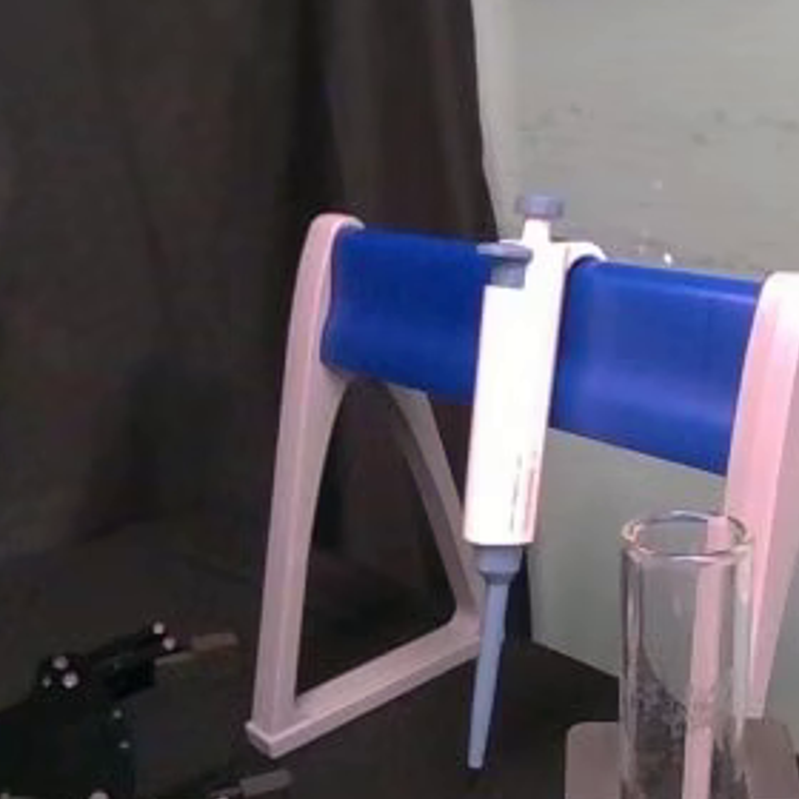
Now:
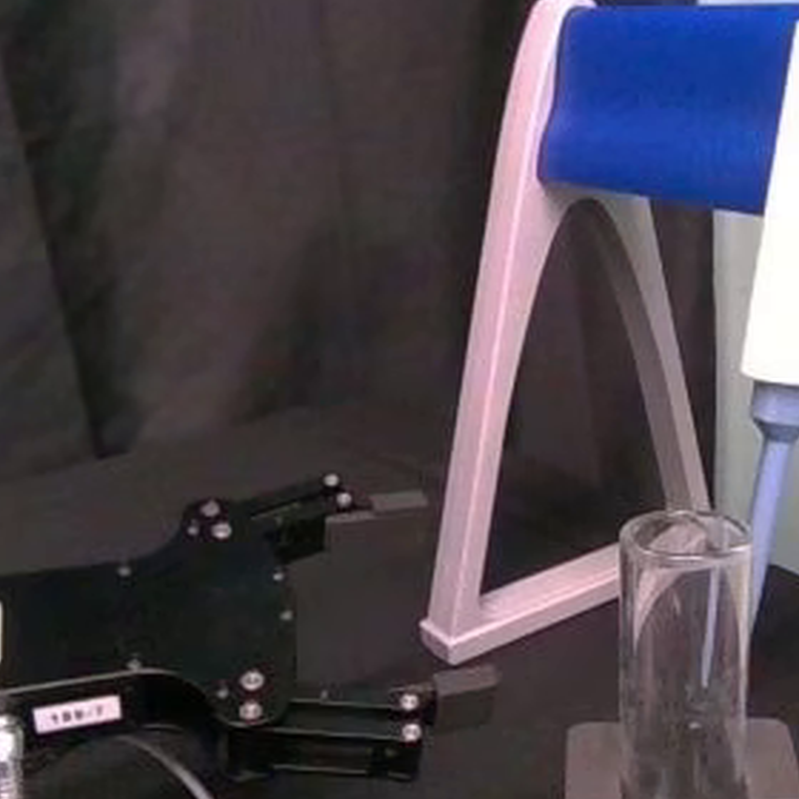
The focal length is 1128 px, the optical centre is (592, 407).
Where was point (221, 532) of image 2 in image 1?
[69, 681]
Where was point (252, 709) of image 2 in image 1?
out of view
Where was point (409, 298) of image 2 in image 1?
[234, 418]
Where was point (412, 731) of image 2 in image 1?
out of view
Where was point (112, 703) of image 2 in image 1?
out of view
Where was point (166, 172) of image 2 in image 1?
[4, 327]
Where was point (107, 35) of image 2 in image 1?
out of view
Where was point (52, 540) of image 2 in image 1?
out of view
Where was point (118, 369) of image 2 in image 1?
out of view
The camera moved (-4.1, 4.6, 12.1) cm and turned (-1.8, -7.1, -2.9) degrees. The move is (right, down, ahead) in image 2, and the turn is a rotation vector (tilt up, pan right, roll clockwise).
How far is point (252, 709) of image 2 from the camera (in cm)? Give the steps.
Same point in image 1: out of view, so can't triangulate
Depth by eye: about 29.3 cm
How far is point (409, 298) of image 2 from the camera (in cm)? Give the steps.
Same point in image 1: (234, 418)
Lens distortion: small
Corrected for the turn = (234, 418) rotated by (1.8, 7.1, 2.9) degrees = (383, 369)
Parallax in y = 369 - 298 = 71 px
Pixels from centre = 369 - 407 = -38 px
Depth = (focal length * move down - pixels from centre * move ahead) / parallax = (1128 * 4.6 - (-38) * 12.1) / 71 = (5188.8 - (-459.8)) / 71 = 5648.6 / 71 = 79.6 cm
